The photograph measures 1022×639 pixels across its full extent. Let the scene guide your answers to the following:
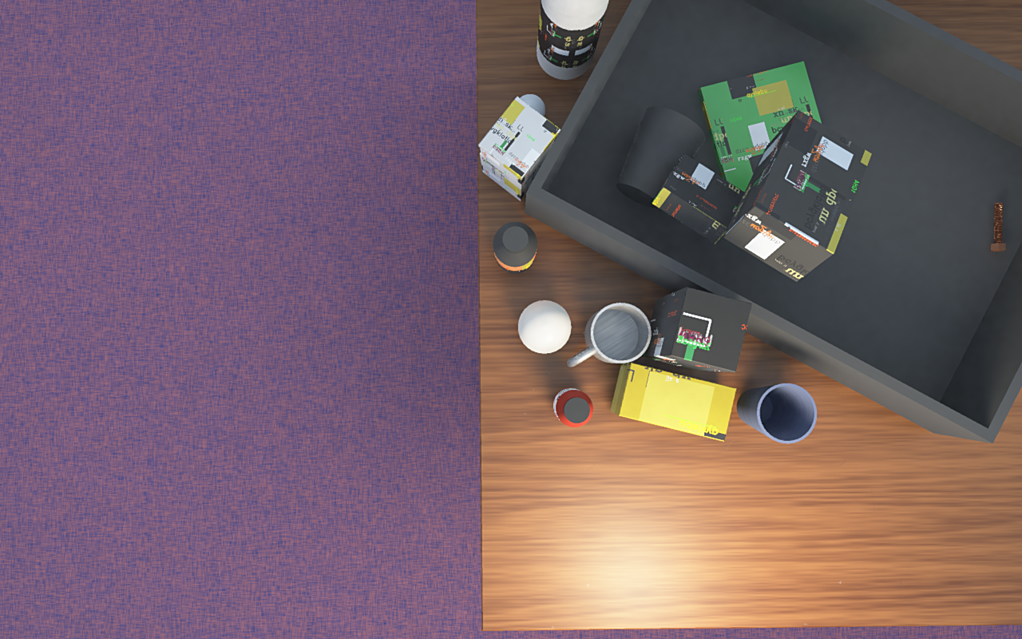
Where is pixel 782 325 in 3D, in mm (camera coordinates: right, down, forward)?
(310, 7, 854)

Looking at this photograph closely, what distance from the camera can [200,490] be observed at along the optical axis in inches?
68.22

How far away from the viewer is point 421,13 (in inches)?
70.63

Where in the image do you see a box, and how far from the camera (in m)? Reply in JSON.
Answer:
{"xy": [798, 197], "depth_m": 0.798}

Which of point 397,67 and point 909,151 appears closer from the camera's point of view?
point 909,151

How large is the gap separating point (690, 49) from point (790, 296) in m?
0.35

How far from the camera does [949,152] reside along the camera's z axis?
983mm

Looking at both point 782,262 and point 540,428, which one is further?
point 540,428

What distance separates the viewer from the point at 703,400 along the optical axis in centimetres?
89.0

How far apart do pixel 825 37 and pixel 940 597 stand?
2.415 ft

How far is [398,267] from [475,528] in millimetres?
632

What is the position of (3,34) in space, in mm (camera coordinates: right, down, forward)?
(-1214, -681, 1792)

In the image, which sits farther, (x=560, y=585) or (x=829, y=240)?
(x=560, y=585)

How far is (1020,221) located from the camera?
3.208ft

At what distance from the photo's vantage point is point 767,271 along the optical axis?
97.4 cm

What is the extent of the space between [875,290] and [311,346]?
122.4 cm

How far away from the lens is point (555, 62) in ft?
3.10

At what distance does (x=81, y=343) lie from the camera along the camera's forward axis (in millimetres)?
1752
